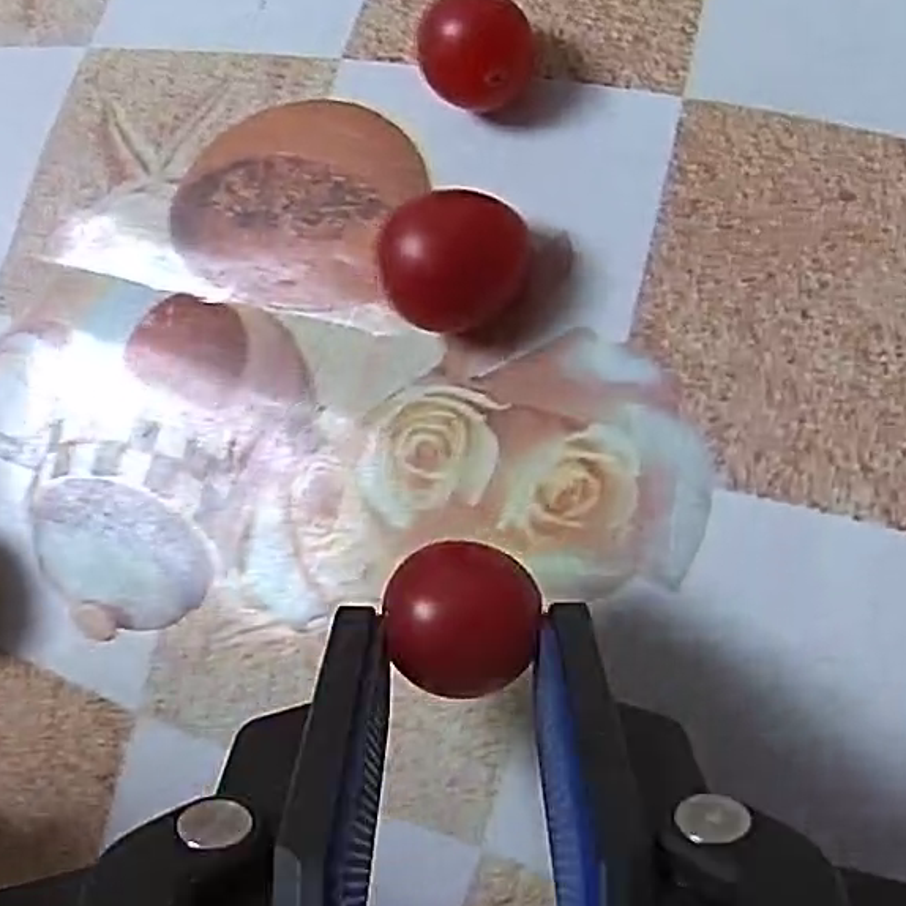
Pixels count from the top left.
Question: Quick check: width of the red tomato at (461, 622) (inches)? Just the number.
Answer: 0.8

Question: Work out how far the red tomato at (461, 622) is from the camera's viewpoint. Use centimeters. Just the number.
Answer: 11.5

